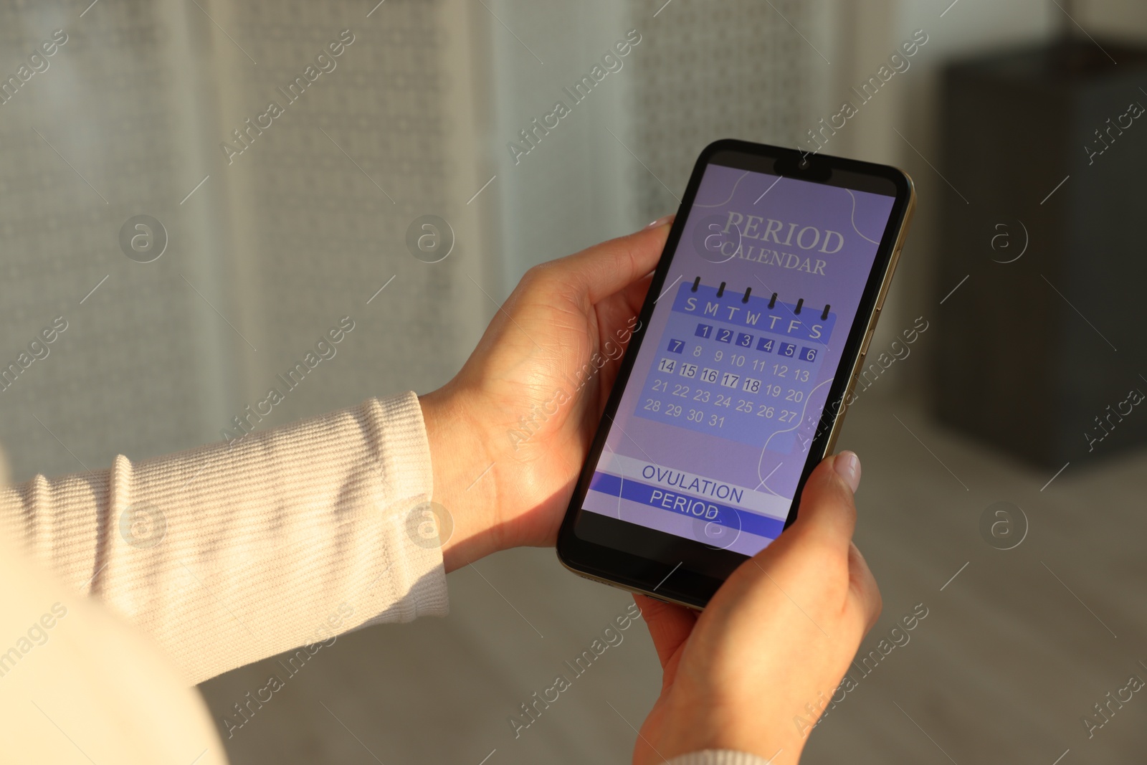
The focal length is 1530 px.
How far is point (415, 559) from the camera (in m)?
0.463
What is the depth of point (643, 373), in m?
0.489
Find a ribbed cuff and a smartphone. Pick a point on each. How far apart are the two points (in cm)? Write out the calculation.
Ribbed cuff: at (405, 495), depth ≈ 46.5 cm
Smartphone: at (737, 367), depth ≈ 47.6 cm
Difference in the image plane ≈ 10.9 cm
Depth difference = 47.6 - 46.5 = 1.1 cm
Straight-line distance = sqrt(difference in the image plane^2 + depth difference^2) = sqrt(10.9^2 + 1.1^2) = 11.0 cm
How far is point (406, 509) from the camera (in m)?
0.465
